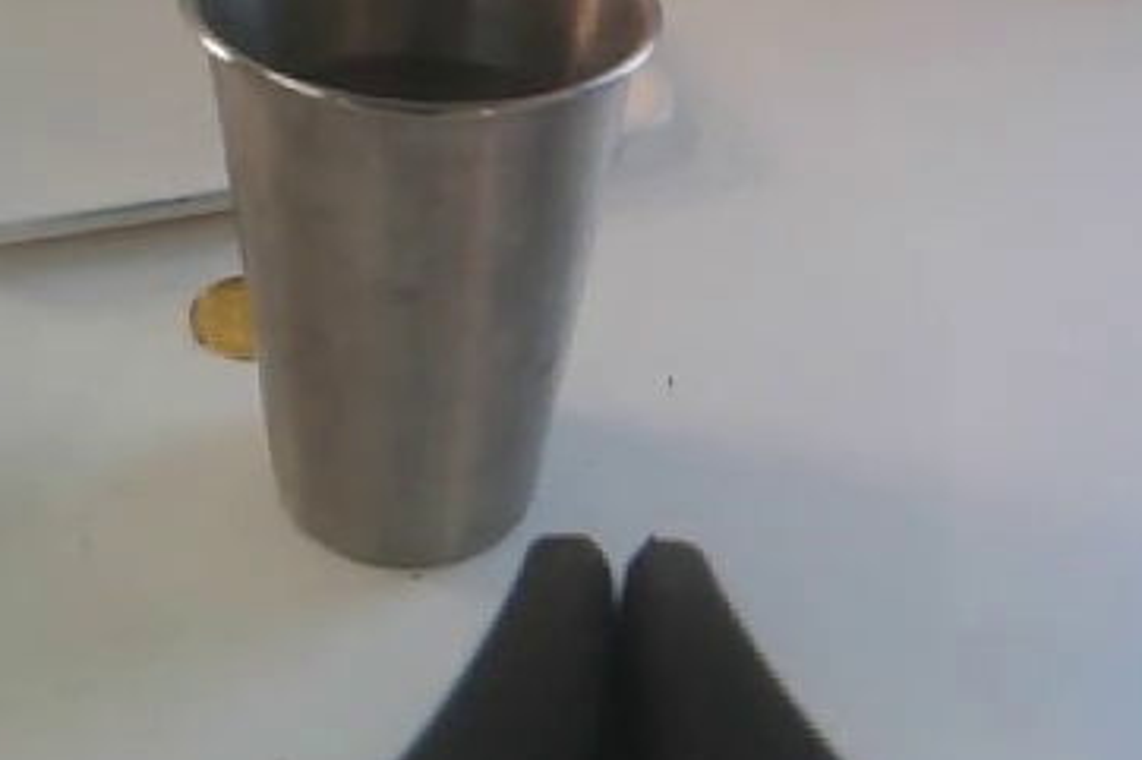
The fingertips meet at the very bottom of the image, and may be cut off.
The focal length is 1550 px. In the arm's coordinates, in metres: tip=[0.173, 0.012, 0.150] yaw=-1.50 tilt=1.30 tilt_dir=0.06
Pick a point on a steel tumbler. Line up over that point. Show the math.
Steel tumbler: at (421, 225)
Going straight down, the gripper lands: below the image
Gap right in the image ≈ -0.029 m
Gap up in the image ≈ 0.145 m
Image right, in the arm's axes = (cos(yaw), sin(yaw)) = (cos(-1.50), sin(-1.50)) = (0.071, -0.997)
Image up, in the arm's axes = (-sin(yaw), cos(yaw)) = (0.997, 0.071)
Move = gap right × image right + gap up × image up = -0.029 × (0.071, -0.997) + 0.145 × (0.997, 0.071) = (0.143, 0.039) m
New position = tip + move = (0.173, 0.012) + (0.143, 0.039) = (0.316, 0.051) m
Distance to move = √(0.143² + 0.039²) = 0.148 m
Lined up already (within 0.02 m)? 0.148 ≥ 0.02, so no
